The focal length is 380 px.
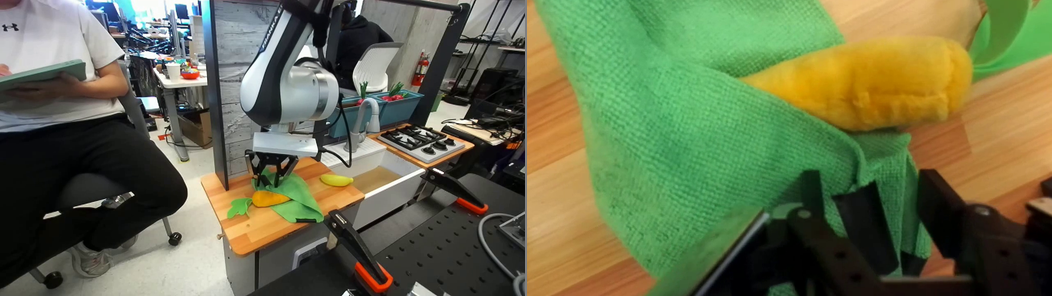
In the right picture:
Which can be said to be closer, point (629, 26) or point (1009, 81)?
point (629, 26)

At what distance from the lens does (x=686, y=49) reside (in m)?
0.17

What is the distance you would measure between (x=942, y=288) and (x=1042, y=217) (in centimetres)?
5.1

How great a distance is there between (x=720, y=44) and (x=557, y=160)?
0.324 feet

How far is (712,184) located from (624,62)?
0.06m

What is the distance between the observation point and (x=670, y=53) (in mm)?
166

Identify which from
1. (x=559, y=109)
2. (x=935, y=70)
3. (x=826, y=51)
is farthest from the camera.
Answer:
(x=559, y=109)

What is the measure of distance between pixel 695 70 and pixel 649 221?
68 millimetres

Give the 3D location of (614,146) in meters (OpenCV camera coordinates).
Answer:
(-0.070, -0.001, 0.156)

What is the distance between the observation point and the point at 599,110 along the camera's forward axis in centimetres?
15.0

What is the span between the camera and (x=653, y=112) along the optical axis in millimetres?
157

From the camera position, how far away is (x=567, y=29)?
0.14 metres

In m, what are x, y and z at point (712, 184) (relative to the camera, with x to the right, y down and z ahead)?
(-0.033, 0.016, 0.164)

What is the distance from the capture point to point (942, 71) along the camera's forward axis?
0.449 feet

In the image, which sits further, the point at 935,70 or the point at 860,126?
the point at 860,126

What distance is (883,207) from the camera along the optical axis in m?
0.18

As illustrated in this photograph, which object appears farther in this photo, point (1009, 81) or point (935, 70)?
point (1009, 81)

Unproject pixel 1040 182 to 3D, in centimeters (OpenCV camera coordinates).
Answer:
(13.4, 1.8, 19.3)

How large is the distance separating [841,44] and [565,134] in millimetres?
136

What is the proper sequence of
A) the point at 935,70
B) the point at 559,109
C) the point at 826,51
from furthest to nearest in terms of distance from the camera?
the point at 559,109
the point at 826,51
the point at 935,70

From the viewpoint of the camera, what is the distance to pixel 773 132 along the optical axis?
0.543 feet

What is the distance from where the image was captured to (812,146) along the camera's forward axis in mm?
168

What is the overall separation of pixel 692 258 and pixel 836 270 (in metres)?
0.04
